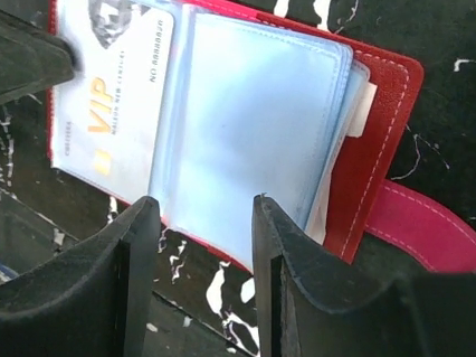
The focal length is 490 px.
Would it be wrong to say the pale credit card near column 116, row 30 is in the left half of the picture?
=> no
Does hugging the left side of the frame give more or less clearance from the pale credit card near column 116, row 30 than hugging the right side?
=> less
